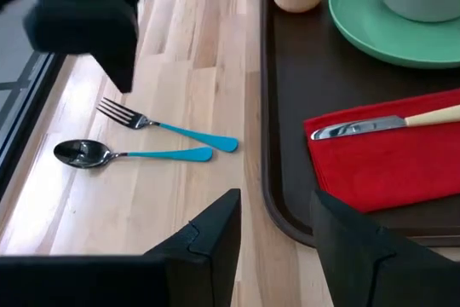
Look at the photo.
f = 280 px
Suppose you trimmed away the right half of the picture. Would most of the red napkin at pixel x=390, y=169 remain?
no
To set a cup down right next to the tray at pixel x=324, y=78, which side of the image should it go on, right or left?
right
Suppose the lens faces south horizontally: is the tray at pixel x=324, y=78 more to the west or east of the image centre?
west
